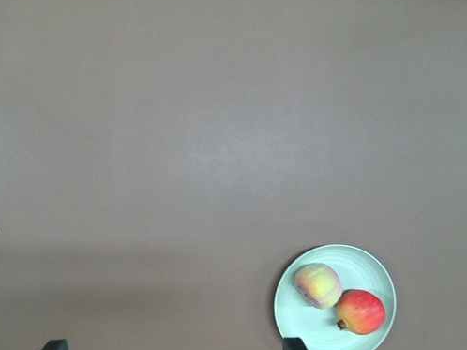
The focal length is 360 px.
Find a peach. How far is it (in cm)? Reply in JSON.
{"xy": [317, 281], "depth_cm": 61.0}
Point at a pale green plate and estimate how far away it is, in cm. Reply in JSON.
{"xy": [332, 346], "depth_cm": 68.0}
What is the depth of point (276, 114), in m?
0.657
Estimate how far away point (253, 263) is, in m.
0.675
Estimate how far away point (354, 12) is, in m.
0.648
